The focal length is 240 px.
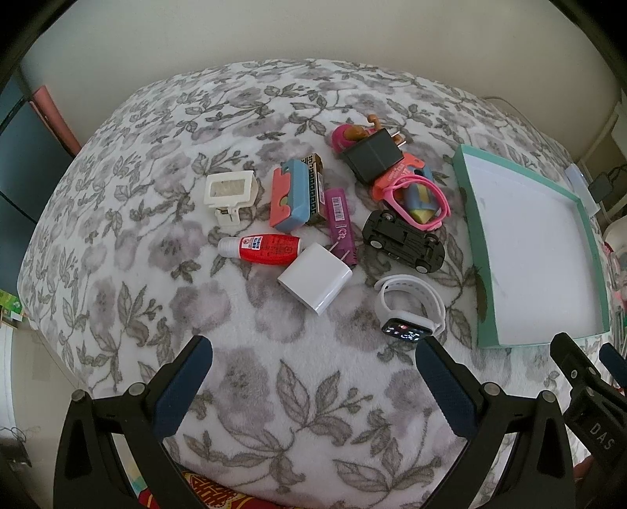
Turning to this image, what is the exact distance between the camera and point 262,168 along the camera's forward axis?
25.2 cm

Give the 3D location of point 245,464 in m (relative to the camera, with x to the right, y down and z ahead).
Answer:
(-0.056, 0.164, 0.147)

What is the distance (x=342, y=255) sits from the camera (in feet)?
0.66

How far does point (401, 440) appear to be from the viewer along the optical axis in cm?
15.0

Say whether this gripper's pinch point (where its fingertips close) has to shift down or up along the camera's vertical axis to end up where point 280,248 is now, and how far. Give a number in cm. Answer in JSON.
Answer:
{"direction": "up", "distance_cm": 5.2}

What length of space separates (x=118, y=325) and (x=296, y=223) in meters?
0.22

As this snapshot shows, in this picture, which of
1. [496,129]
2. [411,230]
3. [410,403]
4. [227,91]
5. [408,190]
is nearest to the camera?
[410,403]

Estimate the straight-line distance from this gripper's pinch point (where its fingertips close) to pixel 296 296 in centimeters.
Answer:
5.2

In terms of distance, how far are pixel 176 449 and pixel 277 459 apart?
0.10 meters

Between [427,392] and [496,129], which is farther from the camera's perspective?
[496,129]

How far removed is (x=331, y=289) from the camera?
17.4cm

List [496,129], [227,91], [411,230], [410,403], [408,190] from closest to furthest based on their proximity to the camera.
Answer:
[410,403]
[411,230]
[408,190]
[496,129]
[227,91]

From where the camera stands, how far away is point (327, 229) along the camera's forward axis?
220 millimetres

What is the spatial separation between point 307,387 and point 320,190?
0.17m

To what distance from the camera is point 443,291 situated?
19.4cm

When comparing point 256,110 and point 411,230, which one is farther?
point 256,110

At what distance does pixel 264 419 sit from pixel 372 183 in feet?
0.77

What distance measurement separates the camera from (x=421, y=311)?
18.9cm

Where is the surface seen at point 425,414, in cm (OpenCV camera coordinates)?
(9.3, 12.0, 15.6)

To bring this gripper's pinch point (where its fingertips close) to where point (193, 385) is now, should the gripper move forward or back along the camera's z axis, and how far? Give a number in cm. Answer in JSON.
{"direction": "back", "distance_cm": 4.7}

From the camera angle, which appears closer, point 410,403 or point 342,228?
point 410,403

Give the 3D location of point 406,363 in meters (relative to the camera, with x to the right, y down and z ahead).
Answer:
(0.076, 0.077, 0.174)

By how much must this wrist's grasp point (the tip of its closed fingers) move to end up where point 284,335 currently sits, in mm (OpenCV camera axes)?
(-22, 19, 57)

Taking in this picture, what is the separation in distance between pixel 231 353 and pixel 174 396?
12.0 cm

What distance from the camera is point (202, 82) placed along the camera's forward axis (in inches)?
14.69

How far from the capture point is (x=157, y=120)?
33.0 centimetres

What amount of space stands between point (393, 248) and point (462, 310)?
88 mm
